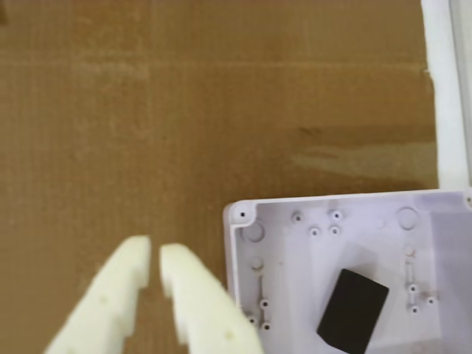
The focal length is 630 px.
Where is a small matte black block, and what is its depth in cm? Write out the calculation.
Location: (358, 299)
Opposite edges: (328, 303), (375, 322)
Span in the image = √((375 − 328)² + (322 − 303)²) = 51 px
Physical span ≈ 2.5 cm
Depth = focal length × physical span ÷ span in the image = 630 × 2.5 ÷ 51 = 30.9 cm
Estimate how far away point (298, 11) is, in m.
0.341
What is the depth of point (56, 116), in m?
0.314
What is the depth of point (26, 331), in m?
0.314
